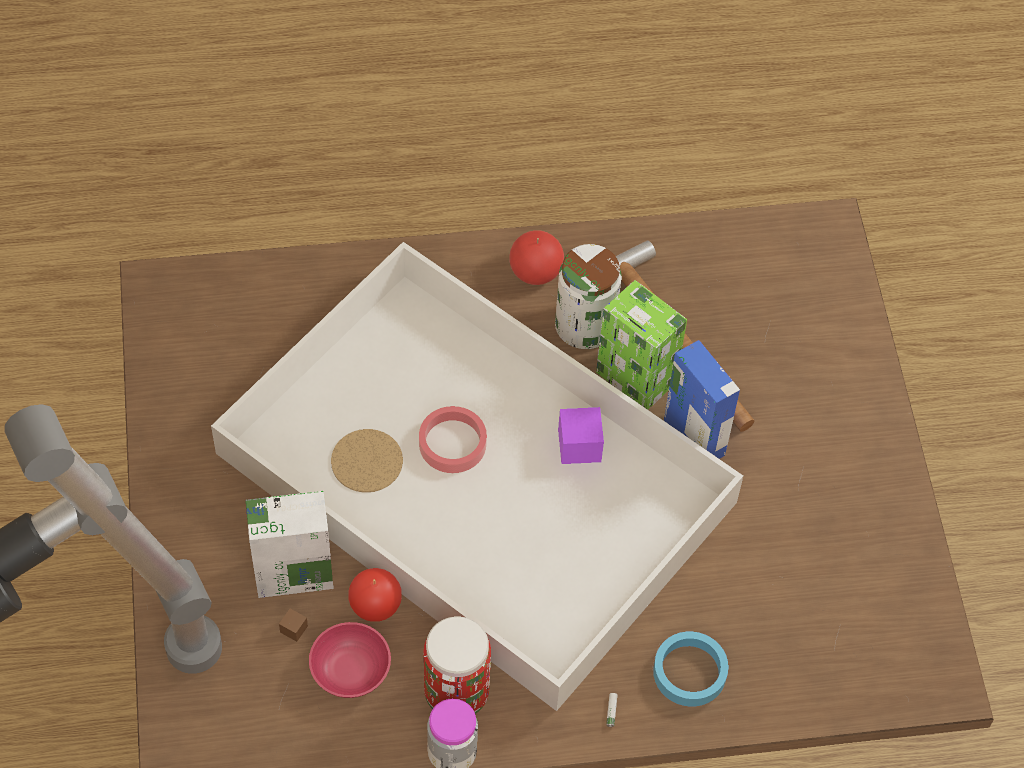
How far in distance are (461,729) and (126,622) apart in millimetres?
1134

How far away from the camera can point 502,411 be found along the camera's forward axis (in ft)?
9.878

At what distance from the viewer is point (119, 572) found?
3666 millimetres

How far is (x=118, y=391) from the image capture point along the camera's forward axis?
3.857 meters

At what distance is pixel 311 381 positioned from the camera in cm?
302.8

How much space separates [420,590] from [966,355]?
152.8 centimetres

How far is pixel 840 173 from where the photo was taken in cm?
416.7

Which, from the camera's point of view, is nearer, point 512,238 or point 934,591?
point 934,591

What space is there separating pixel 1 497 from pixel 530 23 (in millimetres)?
1446

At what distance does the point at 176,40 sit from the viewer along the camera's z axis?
429.6cm

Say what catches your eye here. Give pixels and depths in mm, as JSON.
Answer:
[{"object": "jar", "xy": [457, 663], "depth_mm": 2652}]

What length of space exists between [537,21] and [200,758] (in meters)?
2.073

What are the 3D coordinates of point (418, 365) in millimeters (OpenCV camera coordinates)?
(-133, -26, 3047)

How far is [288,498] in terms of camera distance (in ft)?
8.998

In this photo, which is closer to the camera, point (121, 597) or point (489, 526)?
point (489, 526)

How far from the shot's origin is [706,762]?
351.4 cm

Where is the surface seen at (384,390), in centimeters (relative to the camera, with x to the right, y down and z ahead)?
(-18.0, 0.9, 302.3)

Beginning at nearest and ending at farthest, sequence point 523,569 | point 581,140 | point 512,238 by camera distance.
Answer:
point 523,569
point 512,238
point 581,140
